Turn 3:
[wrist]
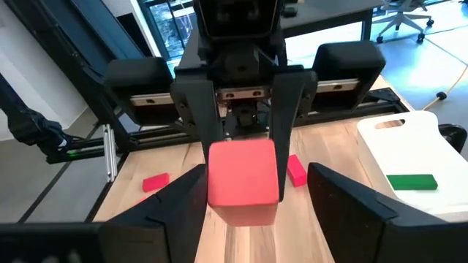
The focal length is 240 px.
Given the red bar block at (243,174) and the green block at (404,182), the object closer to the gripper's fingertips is the red bar block.
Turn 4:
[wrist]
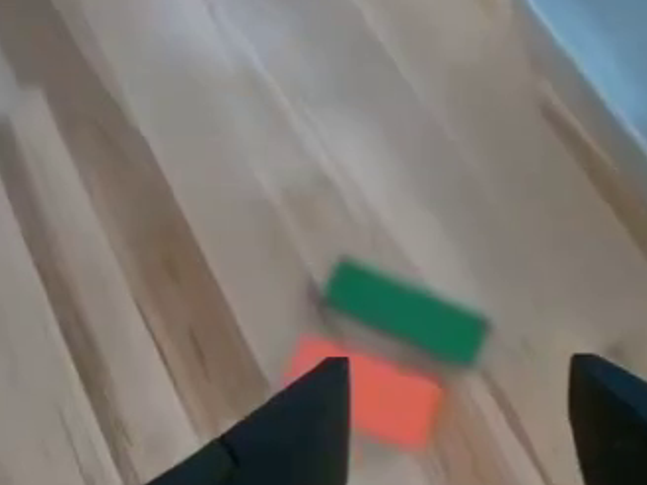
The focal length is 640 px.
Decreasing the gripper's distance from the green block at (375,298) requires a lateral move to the left.
